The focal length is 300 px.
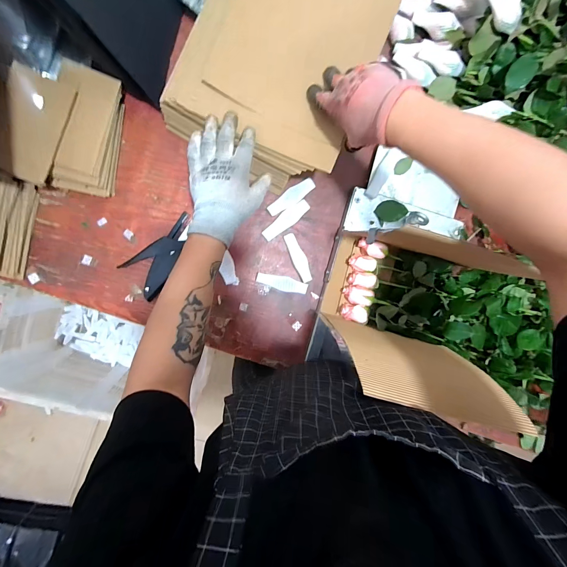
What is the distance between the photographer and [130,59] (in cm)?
39.4

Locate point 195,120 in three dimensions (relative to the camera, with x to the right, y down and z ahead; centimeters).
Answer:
(-12.5, -23.1, 42.3)

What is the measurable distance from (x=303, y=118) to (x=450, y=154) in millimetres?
237

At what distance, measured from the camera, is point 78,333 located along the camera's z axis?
1267 millimetres

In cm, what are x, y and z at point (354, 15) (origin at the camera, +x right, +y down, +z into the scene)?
(10.2, -38.6, 42.9)

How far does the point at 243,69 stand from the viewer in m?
0.417

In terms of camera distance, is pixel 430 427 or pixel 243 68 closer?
pixel 430 427

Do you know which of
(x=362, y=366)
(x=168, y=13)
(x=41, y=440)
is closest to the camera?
(x=362, y=366)

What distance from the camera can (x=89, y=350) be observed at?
127.5 cm

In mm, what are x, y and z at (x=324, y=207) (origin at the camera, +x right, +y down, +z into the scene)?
(74, -135, 533)

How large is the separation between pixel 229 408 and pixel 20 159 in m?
0.447

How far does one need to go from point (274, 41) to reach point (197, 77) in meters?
0.122

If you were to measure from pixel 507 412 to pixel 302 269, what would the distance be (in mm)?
335

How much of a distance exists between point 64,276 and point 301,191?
417mm

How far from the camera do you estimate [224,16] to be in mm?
402

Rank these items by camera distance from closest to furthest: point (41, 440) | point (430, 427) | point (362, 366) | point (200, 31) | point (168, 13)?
point (430, 427) → point (362, 366) → point (200, 31) → point (168, 13) → point (41, 440)

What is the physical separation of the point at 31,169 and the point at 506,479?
2.047ft

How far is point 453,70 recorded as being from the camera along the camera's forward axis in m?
0.489

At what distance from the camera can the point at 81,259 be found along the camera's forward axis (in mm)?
490

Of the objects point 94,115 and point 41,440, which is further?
point 41,440

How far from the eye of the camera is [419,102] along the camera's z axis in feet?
0.959

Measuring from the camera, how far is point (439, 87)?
476 millimetres

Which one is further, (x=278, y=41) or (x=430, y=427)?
(x=278, y=41)
